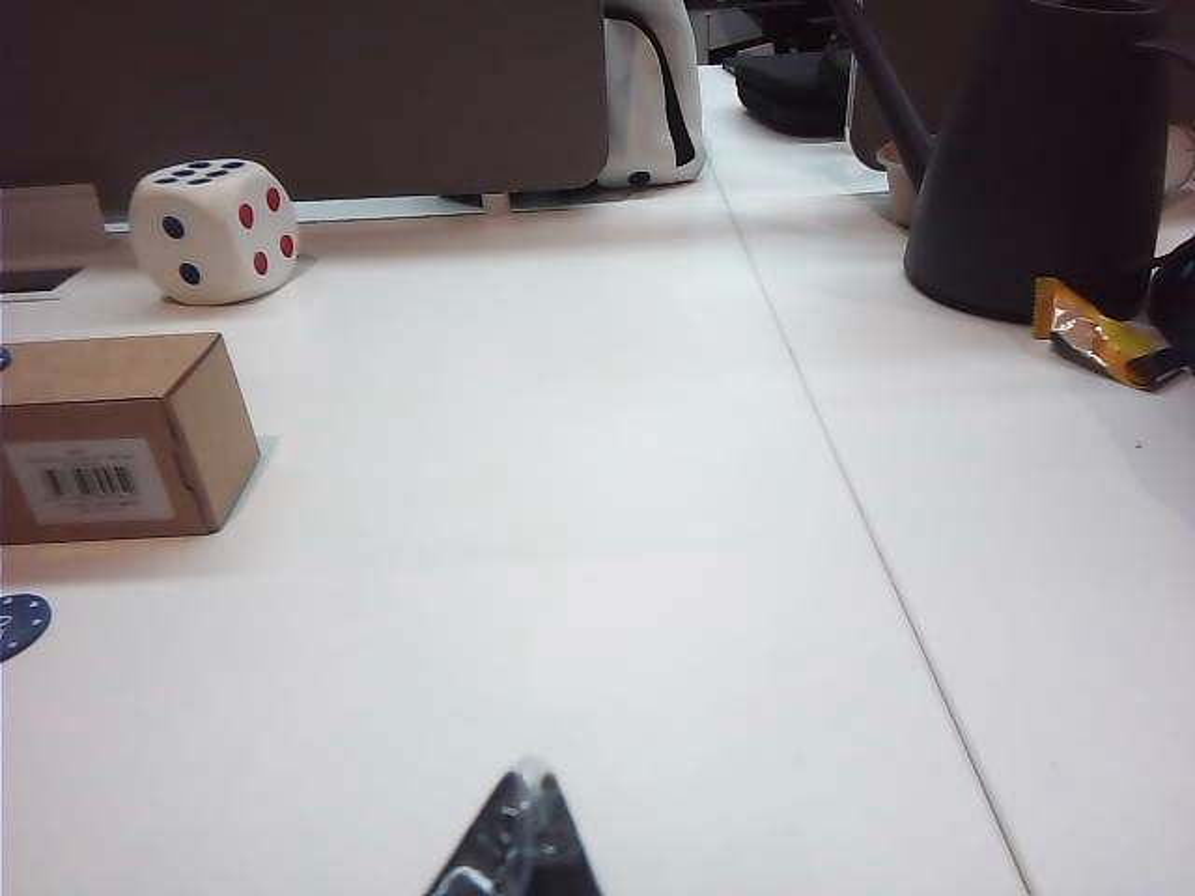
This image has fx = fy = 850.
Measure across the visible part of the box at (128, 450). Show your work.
Physical size ≈ 9.1 cm
Endpoints: (125, 337), (132, 538)
Size in pixels = √((132 − 125)² + (538 − 337)²) = 201 px
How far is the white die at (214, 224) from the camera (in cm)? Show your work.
Physical size ≈ 10.4 cm
Endpoints: (214, 159), (214, 305)
Size in pixels = 305 − 159 = 146 px
Depth = focal length × physical size / size in pixels = 850 × 10.4 / 146 = 60.5 cm
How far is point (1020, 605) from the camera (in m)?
0.312
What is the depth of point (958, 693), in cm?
27.9
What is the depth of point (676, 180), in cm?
79.3
